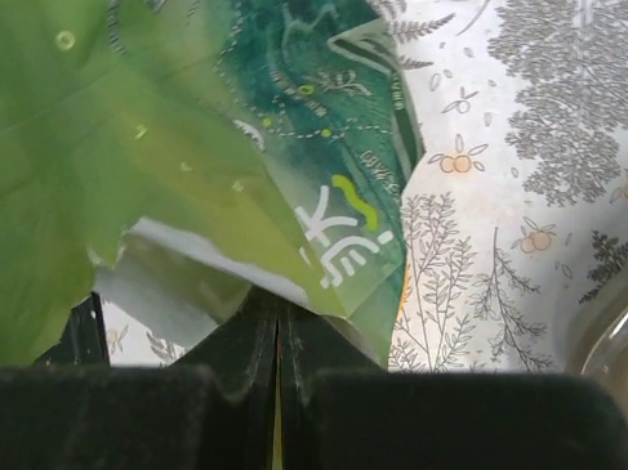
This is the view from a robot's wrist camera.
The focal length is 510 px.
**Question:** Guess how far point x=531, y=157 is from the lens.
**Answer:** 283 millimeters

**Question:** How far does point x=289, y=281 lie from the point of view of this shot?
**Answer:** 120 millimeters

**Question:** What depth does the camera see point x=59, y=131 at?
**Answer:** 101 millimeters

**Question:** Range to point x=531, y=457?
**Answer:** 32 millimeters

